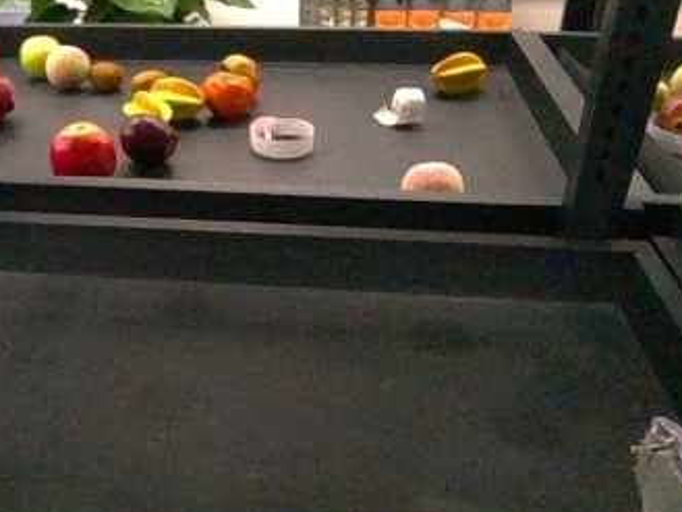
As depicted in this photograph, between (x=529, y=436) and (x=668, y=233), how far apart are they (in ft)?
1.27

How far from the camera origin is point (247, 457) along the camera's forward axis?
2.317 ft

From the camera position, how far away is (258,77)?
4.709 ft

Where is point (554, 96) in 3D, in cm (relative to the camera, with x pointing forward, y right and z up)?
(136.2, 33.1, 25.2)

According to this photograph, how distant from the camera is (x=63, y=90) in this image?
1.44 m

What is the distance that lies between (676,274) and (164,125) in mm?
690

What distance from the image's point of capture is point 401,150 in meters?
1.29

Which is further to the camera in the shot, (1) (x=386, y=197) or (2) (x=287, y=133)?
(2) (x=287, y=133)

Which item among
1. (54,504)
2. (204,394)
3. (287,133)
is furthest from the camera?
(287,133)

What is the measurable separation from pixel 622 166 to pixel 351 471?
18.41 inches

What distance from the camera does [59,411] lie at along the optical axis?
2.407 feet

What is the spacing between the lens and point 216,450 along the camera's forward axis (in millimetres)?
708

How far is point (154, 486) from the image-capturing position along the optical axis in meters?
0.67

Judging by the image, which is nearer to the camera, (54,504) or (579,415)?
(54,504)

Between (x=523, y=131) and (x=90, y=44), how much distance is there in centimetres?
83.6

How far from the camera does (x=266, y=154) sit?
4.062 feet

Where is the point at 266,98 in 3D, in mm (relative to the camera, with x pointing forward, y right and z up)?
(1467, -134, 280)

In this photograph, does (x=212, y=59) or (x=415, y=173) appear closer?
(x=415, y=173)

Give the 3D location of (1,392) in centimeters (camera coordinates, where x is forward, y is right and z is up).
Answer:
(74.9, -32.2, -13.1)

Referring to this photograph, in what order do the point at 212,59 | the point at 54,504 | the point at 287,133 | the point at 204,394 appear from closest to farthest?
the point at 54,504
the point at 204,394
the point at 287,133
the point at 212,59

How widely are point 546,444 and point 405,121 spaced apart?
725mm

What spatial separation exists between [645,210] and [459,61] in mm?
613

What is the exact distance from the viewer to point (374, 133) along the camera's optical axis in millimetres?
1341
